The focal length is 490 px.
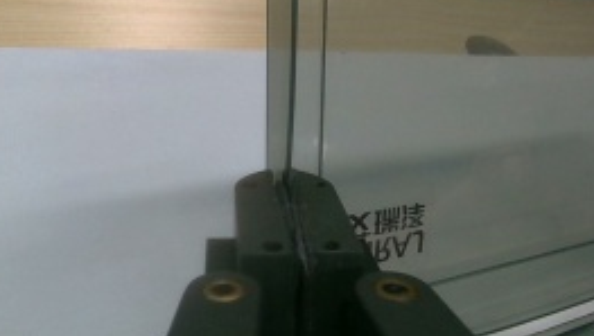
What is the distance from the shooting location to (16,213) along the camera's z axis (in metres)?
0.14

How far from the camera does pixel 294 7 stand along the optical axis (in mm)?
112

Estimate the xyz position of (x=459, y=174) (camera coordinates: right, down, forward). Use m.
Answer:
(0.053, 0.002, 0.170)

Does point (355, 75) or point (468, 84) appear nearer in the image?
point (355, 75)

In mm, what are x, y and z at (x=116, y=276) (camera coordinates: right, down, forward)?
(-56, 34, 146)

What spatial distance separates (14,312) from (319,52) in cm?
11.0

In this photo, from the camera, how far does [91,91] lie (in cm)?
18.4

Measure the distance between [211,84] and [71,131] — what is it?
64 mm

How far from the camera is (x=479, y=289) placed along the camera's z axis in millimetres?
183

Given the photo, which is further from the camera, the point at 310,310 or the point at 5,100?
the point at 5,100

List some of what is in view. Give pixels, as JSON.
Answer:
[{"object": "thin clear panel", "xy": [294, 82]}]

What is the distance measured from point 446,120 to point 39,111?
14.0cm

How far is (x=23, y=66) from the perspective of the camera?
0.18 metres

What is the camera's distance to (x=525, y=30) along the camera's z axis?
16.7cm

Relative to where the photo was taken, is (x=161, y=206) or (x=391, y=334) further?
(x=161, y=206)

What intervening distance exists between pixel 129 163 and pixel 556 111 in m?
0.15

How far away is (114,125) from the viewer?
0.588 feet

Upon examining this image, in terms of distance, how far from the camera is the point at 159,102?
194 millimetres
